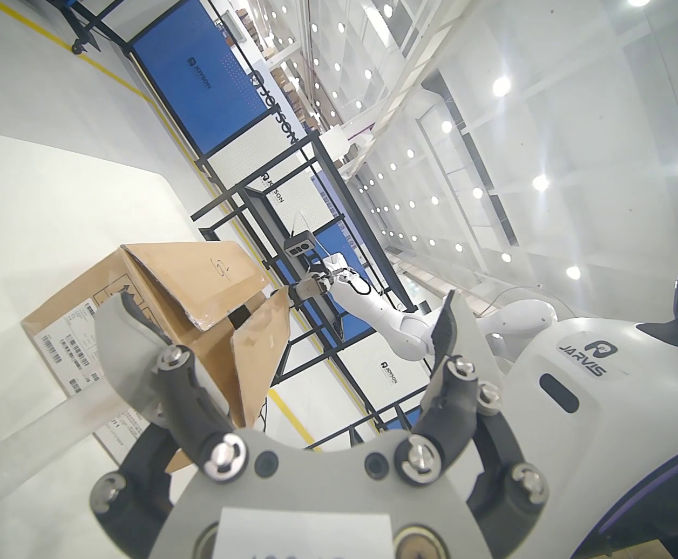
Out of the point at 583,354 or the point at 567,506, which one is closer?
the point at 567,506

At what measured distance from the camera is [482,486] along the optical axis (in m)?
0.07

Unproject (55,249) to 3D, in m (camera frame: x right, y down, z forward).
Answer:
(-0.396, -0.043, 0.316)

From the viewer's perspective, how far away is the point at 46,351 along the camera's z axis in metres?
0.24

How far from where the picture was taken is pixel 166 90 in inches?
107.51

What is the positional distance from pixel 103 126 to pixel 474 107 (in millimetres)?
5217

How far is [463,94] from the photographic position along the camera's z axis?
4.47 m

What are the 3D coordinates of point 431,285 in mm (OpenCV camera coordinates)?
(2171, 136, 6228)

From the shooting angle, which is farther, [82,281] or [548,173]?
[548,173]

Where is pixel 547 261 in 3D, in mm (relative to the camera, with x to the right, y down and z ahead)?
(3864, -336, 4852)

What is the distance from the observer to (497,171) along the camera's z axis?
189.12 inches

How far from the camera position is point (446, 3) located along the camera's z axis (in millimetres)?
3312

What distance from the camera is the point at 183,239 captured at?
66.4 centimetres

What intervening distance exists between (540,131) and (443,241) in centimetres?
276.5

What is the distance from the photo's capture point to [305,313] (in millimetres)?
3454

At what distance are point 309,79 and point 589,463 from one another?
6.30 meters

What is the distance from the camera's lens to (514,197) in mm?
4837

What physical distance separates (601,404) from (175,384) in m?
0.43

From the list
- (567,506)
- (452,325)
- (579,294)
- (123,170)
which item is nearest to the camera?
(452,325)

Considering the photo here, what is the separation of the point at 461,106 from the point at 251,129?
3.85m

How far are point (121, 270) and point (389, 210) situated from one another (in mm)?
6472

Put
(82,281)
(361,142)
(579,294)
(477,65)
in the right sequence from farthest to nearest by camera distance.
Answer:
(361,142) → (579,294) → (477,65) → (82,281)

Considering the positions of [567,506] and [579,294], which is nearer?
[567,506]
